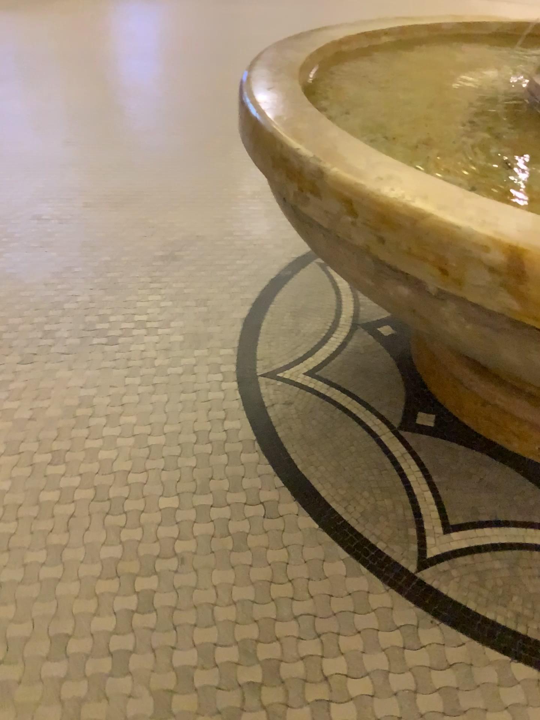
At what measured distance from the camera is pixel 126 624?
116cm

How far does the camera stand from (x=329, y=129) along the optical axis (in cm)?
109

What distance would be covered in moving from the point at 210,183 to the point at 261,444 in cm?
169

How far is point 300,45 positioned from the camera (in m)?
1.59

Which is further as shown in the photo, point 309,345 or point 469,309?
point 309,345

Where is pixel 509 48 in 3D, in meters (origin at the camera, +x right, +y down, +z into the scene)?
(0.82, -1.03, 2.02)

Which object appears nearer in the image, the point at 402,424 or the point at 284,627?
the point at 284,627

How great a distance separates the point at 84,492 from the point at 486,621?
0.92m

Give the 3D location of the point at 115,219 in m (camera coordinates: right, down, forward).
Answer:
(-0.65, -0.56, 2.51)

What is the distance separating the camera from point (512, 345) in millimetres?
859

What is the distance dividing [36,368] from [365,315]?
3.48ft

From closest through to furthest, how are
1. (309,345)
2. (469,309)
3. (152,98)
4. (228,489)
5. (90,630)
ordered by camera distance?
1. (469,309)
2. (90,630)
3. (228,489)
4. (309,345)
5. (152,98)

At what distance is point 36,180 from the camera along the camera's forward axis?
2.79 m

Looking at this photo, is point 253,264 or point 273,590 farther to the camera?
point 253,264

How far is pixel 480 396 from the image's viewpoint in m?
1.59

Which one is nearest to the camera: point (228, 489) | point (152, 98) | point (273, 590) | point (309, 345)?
point (273, 590)

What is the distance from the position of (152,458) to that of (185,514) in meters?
0.19

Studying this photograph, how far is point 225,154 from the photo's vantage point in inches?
123

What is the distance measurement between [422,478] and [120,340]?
0.99m

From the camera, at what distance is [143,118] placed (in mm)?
3541

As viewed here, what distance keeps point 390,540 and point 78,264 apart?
152 cm

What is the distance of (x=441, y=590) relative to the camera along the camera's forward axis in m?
1.24

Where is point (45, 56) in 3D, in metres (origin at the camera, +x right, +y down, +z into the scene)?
(-1.67, -2.21, 4.45)
